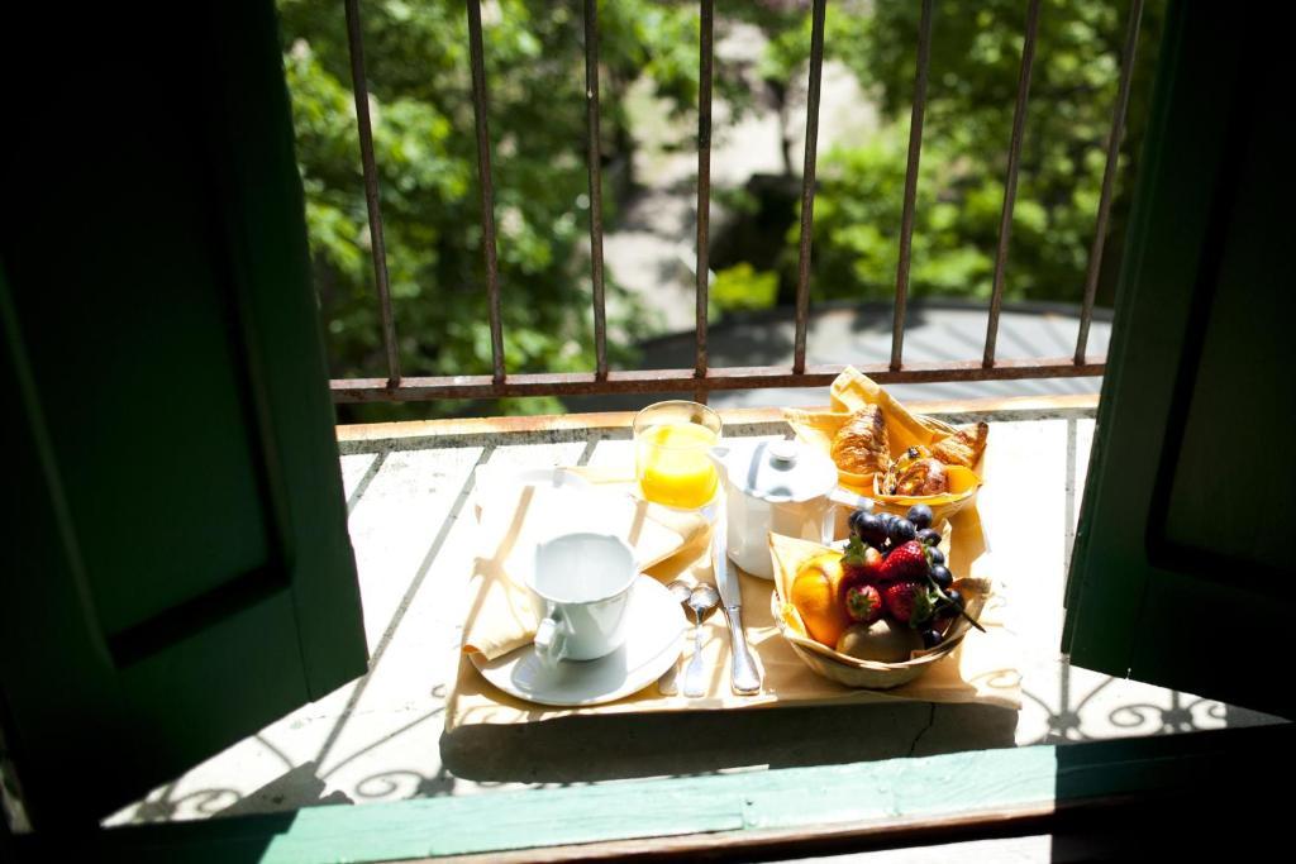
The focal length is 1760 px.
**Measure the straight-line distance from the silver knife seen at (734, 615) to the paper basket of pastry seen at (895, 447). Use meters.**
0.3 meters

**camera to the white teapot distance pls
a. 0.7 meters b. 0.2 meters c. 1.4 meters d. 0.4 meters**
c

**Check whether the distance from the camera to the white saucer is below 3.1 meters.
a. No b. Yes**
b

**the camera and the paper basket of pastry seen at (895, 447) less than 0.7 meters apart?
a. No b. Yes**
a

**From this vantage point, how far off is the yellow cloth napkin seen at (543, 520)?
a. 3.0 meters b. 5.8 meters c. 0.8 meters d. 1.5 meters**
d

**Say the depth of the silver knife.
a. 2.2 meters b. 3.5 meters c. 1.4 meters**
c

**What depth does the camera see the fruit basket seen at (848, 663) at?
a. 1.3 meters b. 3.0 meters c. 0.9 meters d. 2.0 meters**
a

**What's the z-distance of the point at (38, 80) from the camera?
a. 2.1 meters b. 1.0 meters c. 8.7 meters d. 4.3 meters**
b

